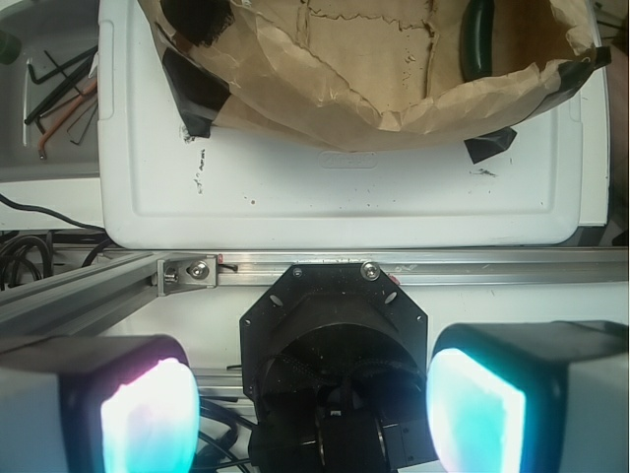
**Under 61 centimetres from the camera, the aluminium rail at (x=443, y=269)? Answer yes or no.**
yes

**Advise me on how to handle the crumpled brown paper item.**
Grip it lightly by the rim and lift slowly so the paper doesn't tear.

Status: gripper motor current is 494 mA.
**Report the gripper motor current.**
The gripper motor current is 494 mA.

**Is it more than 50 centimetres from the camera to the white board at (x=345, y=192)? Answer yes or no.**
no

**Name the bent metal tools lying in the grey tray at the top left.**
Hex keys

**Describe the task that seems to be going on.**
A long green item seems to be being put into or taken out of an open paper container.

